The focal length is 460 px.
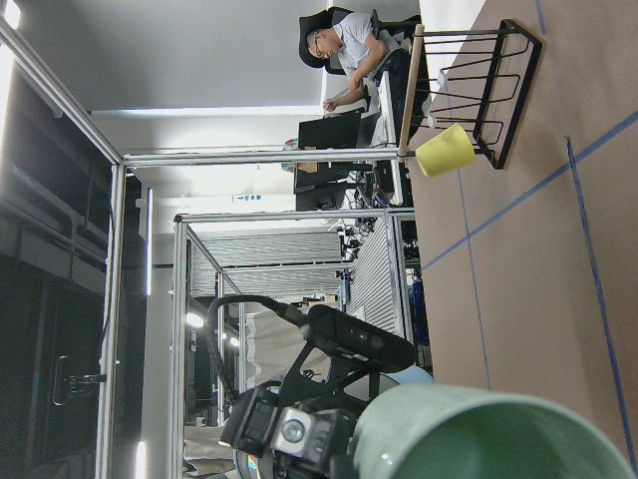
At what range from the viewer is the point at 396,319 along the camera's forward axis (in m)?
1.947

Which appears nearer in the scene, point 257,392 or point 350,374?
point 257,392

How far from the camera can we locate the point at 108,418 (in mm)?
1260

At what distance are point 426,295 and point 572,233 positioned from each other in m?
0.767

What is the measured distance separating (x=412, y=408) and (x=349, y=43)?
3.116 meters

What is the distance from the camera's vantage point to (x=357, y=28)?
292.7 cm

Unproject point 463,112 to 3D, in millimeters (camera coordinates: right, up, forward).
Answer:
(317, 279, 1022)

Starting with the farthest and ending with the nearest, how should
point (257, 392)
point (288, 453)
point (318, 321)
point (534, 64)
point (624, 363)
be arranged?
point (534, 64) > point (624, 363) > point (318, 321) > point (257, 392) > point (288, 453)

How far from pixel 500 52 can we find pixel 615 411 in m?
0.602

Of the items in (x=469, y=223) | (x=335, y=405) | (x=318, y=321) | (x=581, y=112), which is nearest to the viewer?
(x=335, y=405)

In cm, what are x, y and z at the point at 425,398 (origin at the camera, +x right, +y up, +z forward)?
(4.9, -7.5, 21.6)

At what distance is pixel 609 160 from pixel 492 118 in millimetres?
334

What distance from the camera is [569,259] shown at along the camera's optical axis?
0.658 metres

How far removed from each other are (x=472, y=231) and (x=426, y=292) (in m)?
0.421

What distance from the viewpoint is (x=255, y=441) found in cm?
27.4

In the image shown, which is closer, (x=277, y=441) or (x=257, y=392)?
(x=277, y=441)

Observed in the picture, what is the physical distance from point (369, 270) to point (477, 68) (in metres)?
1.677

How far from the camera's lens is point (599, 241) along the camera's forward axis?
58.9 cm

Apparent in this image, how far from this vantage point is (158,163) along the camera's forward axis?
142.0cm

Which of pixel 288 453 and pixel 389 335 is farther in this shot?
pixel 389 335

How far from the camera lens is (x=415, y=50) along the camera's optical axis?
2.460 ft

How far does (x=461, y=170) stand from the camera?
1.055 m

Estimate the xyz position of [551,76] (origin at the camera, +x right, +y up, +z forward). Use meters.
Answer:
(0.339, 0.237, 0.675)
